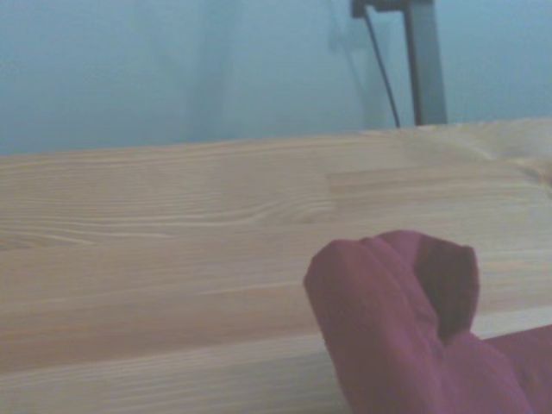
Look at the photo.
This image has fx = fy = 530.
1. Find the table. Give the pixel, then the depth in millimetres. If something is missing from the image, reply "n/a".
(156, 260), 356 mm
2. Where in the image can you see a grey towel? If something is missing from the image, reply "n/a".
n/a
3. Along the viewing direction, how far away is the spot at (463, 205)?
392 mm or so.
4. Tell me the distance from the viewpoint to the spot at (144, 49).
That's 722 mm.
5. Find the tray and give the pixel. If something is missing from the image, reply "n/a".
n/a
